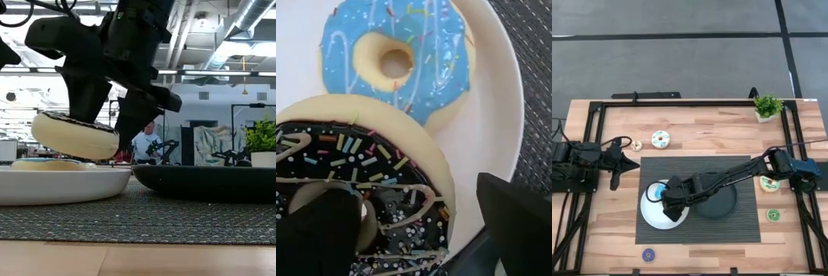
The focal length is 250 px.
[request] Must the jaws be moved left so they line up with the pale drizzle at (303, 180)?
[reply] Yes.
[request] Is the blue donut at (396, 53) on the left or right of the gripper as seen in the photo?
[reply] Left.
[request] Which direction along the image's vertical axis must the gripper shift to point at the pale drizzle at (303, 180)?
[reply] Up.
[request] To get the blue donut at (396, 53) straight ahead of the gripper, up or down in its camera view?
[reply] Up.
